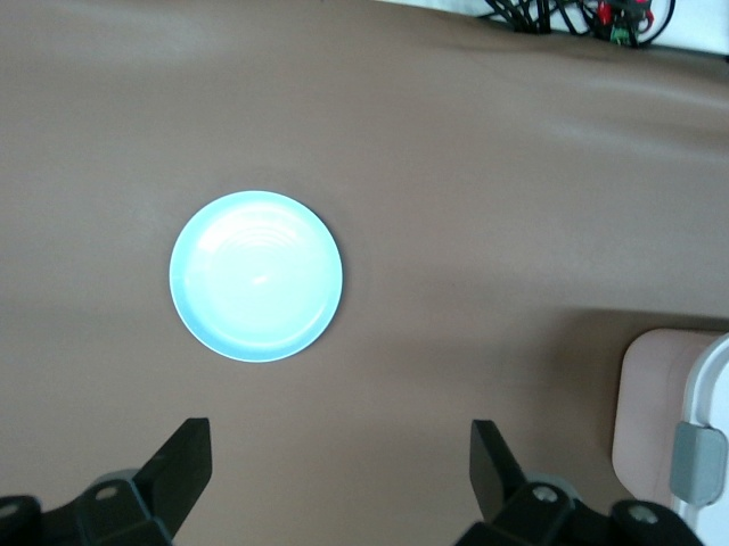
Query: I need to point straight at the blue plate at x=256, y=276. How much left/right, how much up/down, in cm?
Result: 11.3 centimeters to the left, 3.5 centimeters up
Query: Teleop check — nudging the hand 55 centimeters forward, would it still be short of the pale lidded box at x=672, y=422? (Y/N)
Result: N
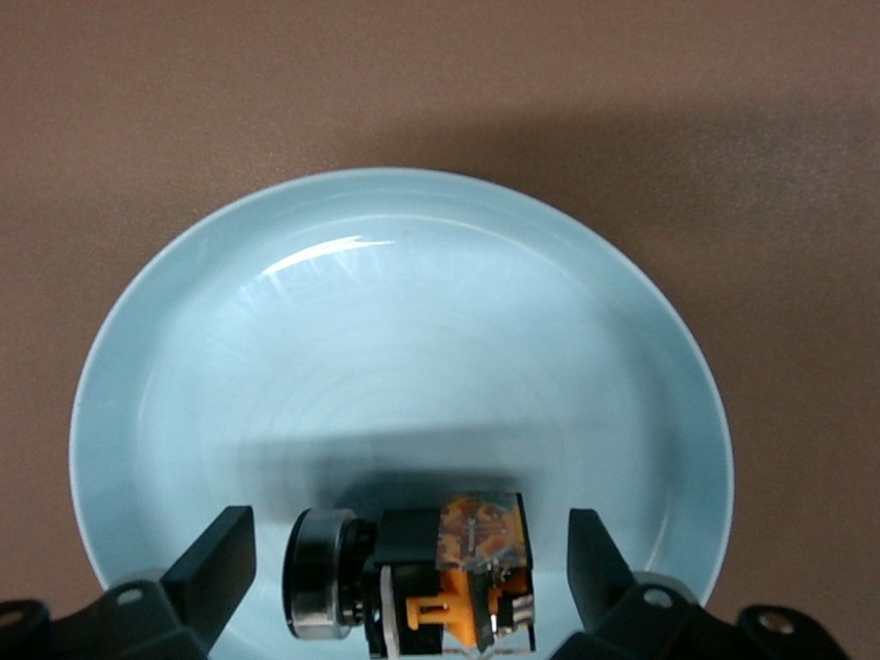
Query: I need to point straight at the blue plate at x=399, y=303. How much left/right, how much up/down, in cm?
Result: 0.2 centimeters to the left, 7.2 centimeters up
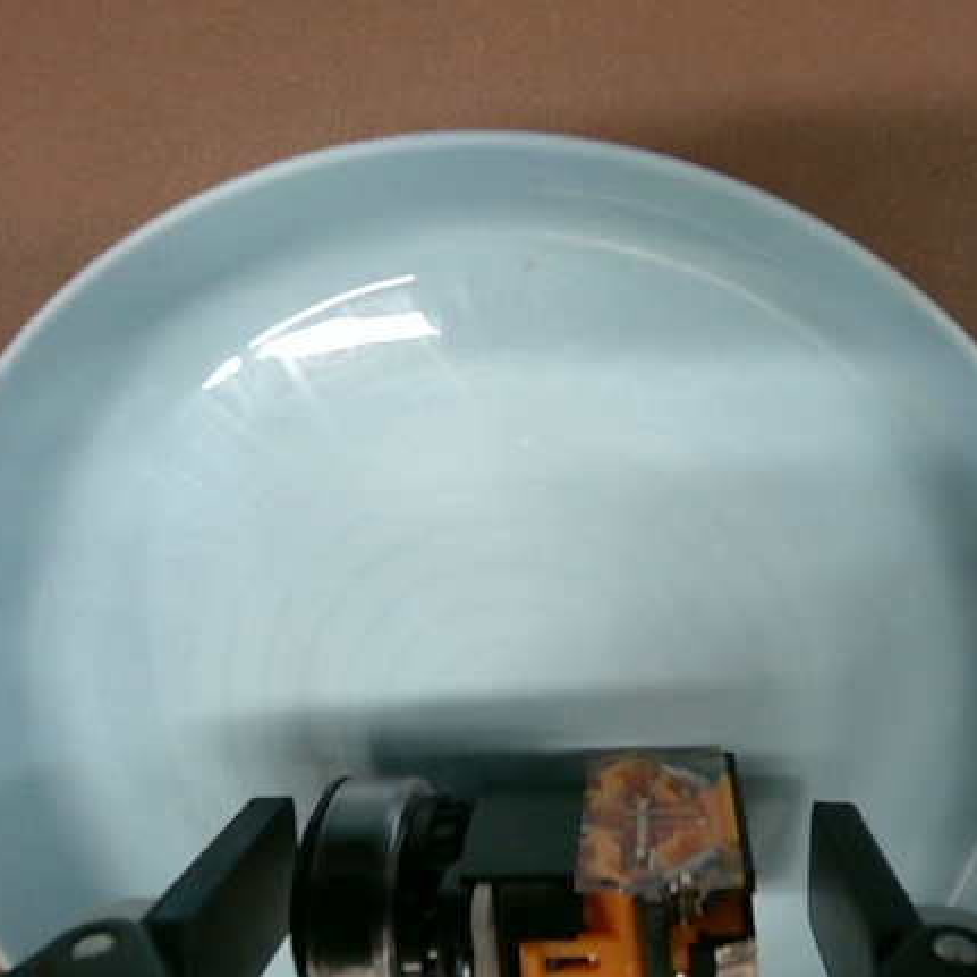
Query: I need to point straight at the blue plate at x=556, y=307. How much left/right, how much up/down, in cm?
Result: 0.3 centimeters to the right, 9.5 centimeters up
